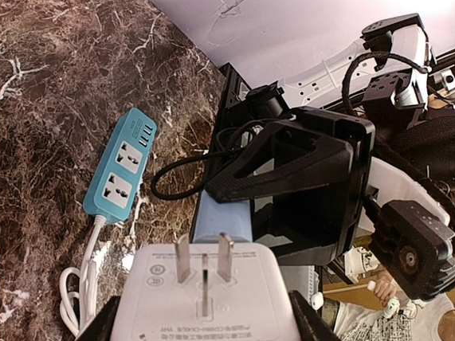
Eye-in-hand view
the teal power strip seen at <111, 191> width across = 0.055 meters.
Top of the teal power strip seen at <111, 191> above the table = 0.032 meters.
